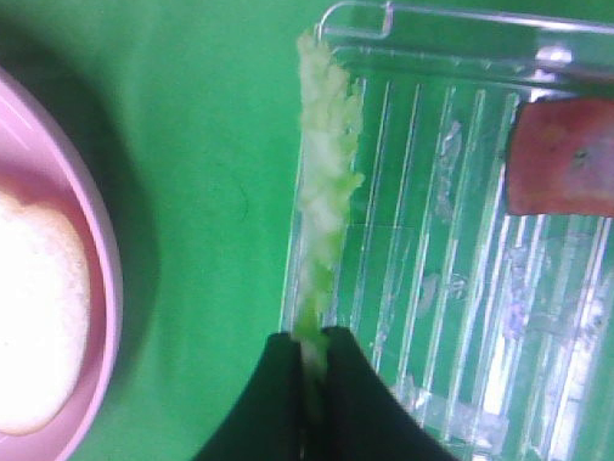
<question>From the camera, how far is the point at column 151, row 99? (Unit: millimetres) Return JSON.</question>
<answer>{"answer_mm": 226}</answer>
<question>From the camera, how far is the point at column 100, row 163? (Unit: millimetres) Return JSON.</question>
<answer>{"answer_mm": 234}</answer>
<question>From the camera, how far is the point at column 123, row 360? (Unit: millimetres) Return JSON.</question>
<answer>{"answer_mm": 255}</answer>
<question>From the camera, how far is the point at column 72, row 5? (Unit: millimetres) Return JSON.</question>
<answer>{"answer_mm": 218}</answer>
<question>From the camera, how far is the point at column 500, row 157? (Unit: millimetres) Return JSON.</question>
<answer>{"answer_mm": 230}</answer>
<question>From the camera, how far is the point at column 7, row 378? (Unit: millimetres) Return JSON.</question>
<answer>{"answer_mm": 228}</answer>
